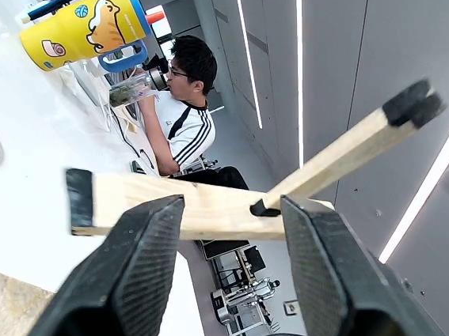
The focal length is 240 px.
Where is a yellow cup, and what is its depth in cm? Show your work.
Location: (107, 21)
Edges: (36, 63), (145, 16)
Size in the image = sqrt((145 - 36)**2 + (63 - 16)**2) = 119 px
Actual size ~ 20.9 cm
Distance = focal length * actual size / size in the image = 240 * 20.9 / 119 = 42.2 cm
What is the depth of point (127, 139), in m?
0.75
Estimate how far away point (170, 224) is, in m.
0.08
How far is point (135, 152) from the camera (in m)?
0.78
